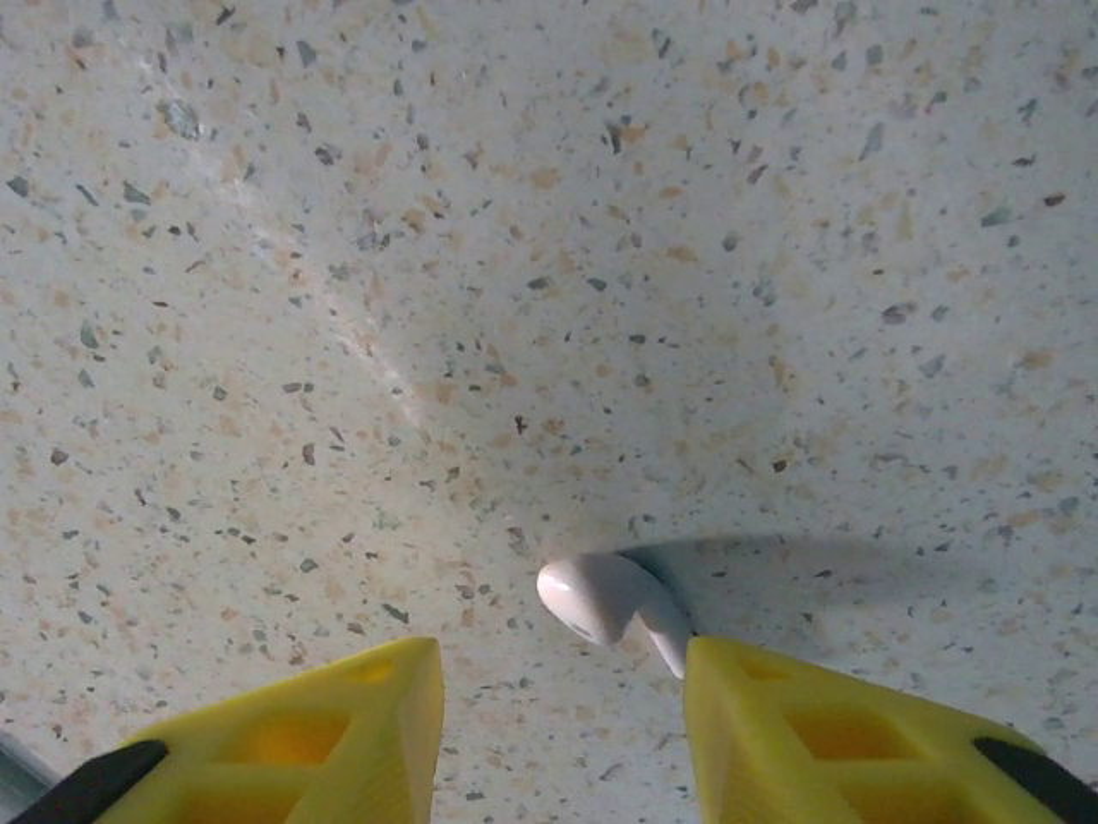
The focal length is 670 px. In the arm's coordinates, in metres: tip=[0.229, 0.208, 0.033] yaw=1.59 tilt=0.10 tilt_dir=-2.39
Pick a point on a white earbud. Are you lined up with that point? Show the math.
White earbud: at (601, 601)
Spot straight below the gripper: (568, 586)
Gap right in the picture ~ 0.006 m
Gap up in the picture ~ -0.001 m
Picture right, in the arm's axes = (cos(yaw), sin(yaw)) = (cos(1.59), sin(1.59)) = (-0.019, 1.000)
Picture up, in the arm's axes = (-sin(yaw), cos(yaw)) = (-1.000, -0.019)
Move = gap right * picture right + gap up * picture up = 0.006 * (-0.019, 1.000) + (-0.001) * (-1.000, -0.019) = (0.001, 0.006) m
Goal = tip + move = (0.229, 0.208) + (0.001, 0.006) = (0.230, 0.214) m
Distance to move = sqrt(0.001**2 + 0.006**2) = 0.006 m
Lined up (within 0.02 m)? 0.006 < 0.02, so yes
